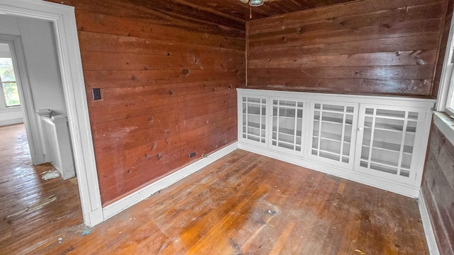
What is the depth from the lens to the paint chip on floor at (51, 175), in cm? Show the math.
Edges: (41, 177), (59, 173)
Physical size across the view ≈ 26.1 cm
Apparent size = √((59 - 41)² + (177 - 173)²) = 18 px
Focal length ≈ 220 px
Distance = focal length × physical size / apparent size = 220 × 26.1 / 18 = 319.0 cm
